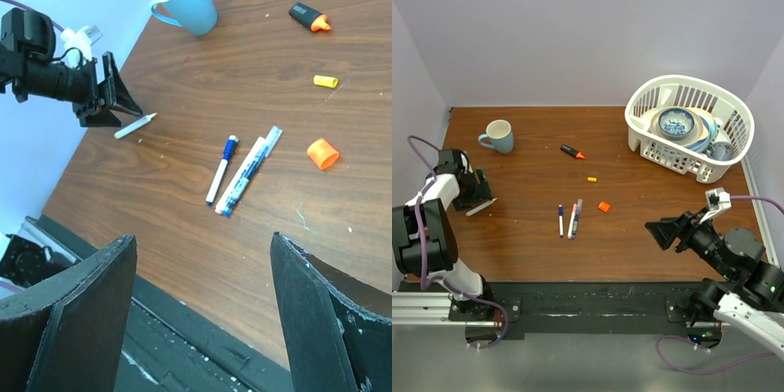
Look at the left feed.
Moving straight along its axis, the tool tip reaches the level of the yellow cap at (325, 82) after 337 mm.
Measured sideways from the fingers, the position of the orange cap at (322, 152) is 141 mm to the right.
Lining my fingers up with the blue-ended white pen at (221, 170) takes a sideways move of 25 mm to the right.
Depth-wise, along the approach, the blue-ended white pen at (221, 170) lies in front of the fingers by 277 mm.
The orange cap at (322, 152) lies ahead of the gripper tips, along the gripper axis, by 227 mm.
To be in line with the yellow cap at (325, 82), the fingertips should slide 162 mm to the right.
